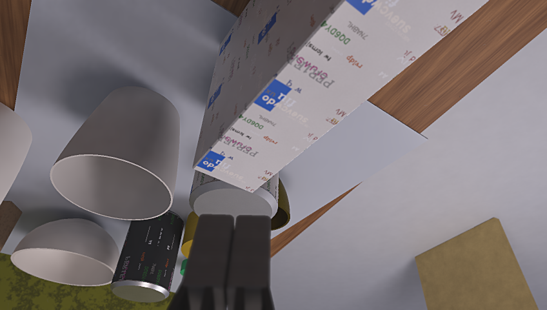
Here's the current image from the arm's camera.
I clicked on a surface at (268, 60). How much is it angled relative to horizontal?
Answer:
90°.
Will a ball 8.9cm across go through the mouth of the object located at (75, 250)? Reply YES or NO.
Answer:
YES.
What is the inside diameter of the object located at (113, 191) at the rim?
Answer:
9.5cm.
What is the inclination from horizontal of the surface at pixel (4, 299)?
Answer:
90°.
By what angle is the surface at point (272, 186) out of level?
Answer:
90°.
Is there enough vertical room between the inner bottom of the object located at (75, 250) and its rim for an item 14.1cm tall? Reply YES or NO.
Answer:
NO.
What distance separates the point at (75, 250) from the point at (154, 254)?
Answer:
10.7cm.
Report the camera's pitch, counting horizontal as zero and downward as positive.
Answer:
40°.
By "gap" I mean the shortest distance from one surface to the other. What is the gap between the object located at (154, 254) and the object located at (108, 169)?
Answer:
13.1cm.
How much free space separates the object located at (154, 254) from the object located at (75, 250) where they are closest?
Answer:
2.3cm.
